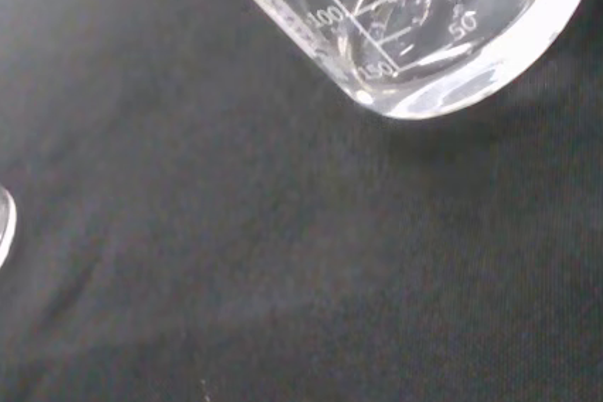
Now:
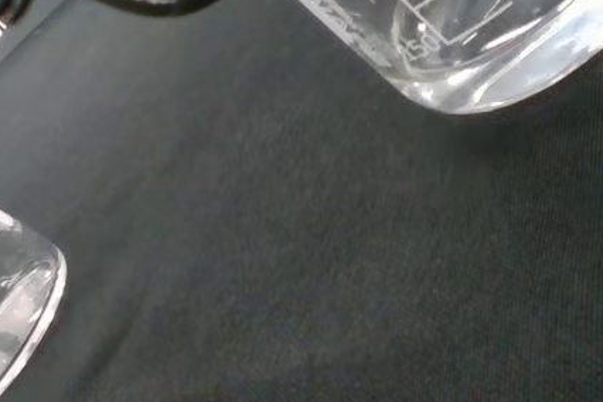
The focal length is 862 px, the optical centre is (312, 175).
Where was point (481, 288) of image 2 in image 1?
[412, 262]
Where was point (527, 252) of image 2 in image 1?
[447, 238]
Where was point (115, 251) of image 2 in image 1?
[68, 198]
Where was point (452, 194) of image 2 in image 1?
[388, 184]
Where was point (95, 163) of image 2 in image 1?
[33, 108]
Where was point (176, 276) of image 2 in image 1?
[136, 228]
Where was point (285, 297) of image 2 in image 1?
[244, 256]
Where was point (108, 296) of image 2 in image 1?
[66, 240]
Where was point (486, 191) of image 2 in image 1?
[416, 185]
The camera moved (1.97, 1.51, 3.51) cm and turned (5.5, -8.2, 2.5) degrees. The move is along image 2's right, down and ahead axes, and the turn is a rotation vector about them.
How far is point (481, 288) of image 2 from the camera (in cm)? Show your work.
Match in image 1: (412, 262)
Lens distortion: small
With the camera's turn undone = (412, 262) rotated by (-5.5, 8.2, -2.5) degrees = (548, 343)
Parallax in x = 548 − 481 = 67 px
Pixels from centre = 548 − 312 = 236 px
Depth = (focal length × move right − pixels from centre × move ahead) ÷ parallax = (862 × 1.97 − 236 × 3.51) ÷ 67 = (1698.14 − 828.36) ÷ 67 = 869.78 ÷ 67 = 13.0 cm
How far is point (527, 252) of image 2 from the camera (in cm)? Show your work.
Match in image 1: (447, 238)
Lens distortion: small
With the camera's turn undone = (447, 238) rotated by (-5.5, 8.2, -2.5) degrees = (584, 317)
Parallax in y = 317 − 252 = 65 px
Pixels from centre = 317 − 175 = 142 px
Depth = (focal length × move down − pixels from centre × move ahead) ÷ parallax = (862 × 1.51 − 142 × 3.51) ÷ 65 = (1301.62 − 498.42) ÷ 65 = 803.2 ÷ 65 = 12.4 cm
